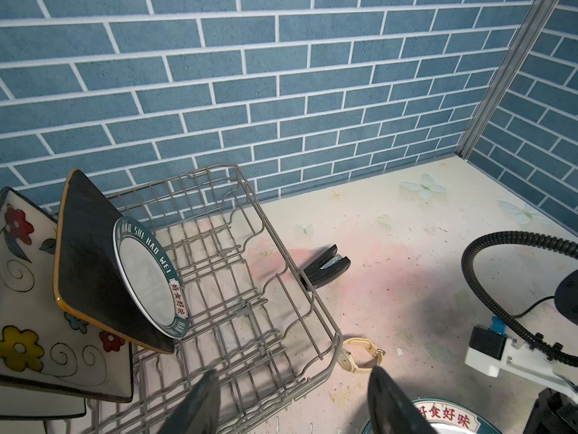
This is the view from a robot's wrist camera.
1. Left of the end effector or right of it, where's the flowered plate located at 11,282?
left
2. Determine whether the black square plate located at 83,245 or the stapler is closer to the gripper's fingertip.
The black square plate is the closer one.
3. What is the distance that the fingertips are from the wristwatch?
Roughly 32.5 cm.
